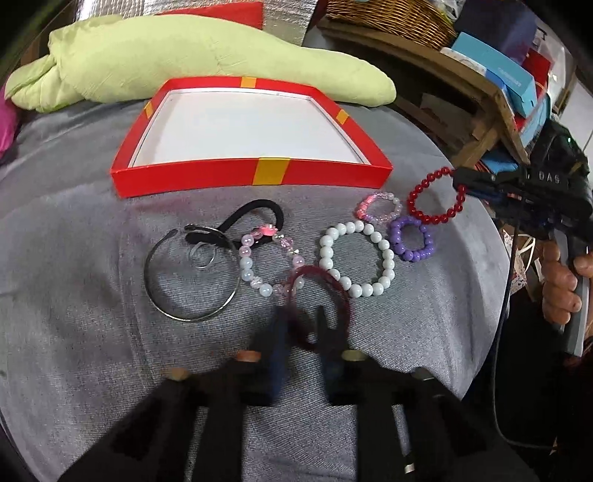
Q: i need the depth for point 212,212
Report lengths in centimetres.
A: 16.0
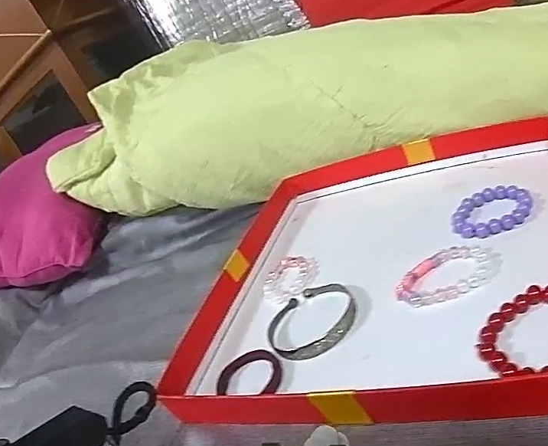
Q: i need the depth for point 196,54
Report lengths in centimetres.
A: 67.4
